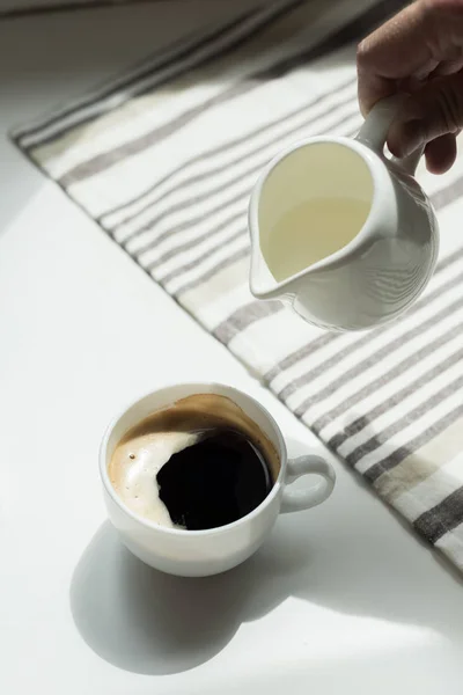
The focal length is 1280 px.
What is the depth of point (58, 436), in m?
0.692
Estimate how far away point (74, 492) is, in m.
0.666
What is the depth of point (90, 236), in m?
0.820
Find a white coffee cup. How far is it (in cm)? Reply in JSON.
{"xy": [227, 536], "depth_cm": 58.4}
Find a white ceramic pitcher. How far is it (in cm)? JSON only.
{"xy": [376, 243], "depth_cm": 55.1}
